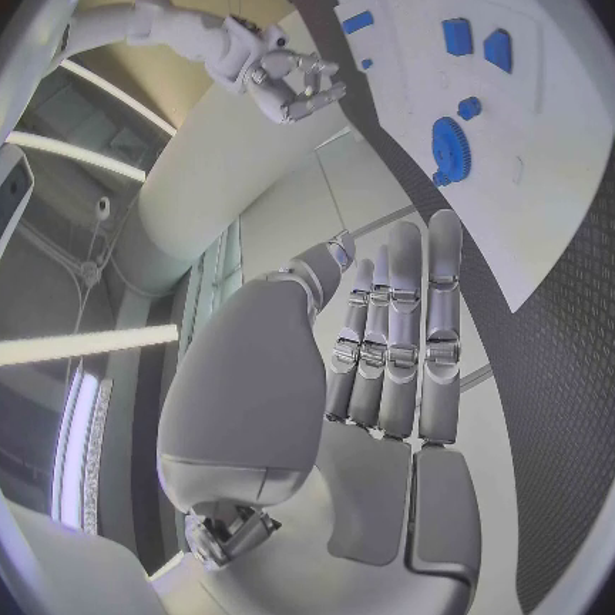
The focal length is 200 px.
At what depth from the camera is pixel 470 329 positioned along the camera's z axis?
714 mm

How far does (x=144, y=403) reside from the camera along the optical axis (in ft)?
4.634

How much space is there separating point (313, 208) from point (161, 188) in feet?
3.872

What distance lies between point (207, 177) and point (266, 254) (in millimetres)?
626

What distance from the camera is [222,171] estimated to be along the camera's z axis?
42.17 inches

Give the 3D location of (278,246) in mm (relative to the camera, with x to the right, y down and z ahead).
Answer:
(-216, -359, 1405)

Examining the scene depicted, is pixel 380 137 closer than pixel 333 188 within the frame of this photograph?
Yes

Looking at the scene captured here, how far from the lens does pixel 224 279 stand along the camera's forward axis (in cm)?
182.3

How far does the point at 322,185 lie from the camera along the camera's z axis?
4.355ft

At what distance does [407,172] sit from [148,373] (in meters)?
2.321

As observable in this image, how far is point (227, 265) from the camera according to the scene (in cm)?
185.5

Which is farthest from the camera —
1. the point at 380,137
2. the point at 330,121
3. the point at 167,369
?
the point at 167,369

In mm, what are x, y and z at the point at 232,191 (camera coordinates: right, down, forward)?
(-502, -625, 1166)

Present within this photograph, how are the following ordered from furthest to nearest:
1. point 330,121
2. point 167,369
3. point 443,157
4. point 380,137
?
point 167,369, point 330,121, point 380,137, point 443,157

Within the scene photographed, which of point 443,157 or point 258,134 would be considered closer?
point 443,157

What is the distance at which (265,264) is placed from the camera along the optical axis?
1433mm

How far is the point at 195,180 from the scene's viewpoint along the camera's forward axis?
3.555ft

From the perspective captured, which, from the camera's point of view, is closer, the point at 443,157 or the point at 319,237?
the point at 443,157

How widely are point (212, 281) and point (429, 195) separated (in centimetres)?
205.7

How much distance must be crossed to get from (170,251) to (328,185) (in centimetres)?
139.4

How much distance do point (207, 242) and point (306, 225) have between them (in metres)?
0.828

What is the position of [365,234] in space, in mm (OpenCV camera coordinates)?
(336, -344, 1078)

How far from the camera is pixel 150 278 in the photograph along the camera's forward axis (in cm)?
155.1
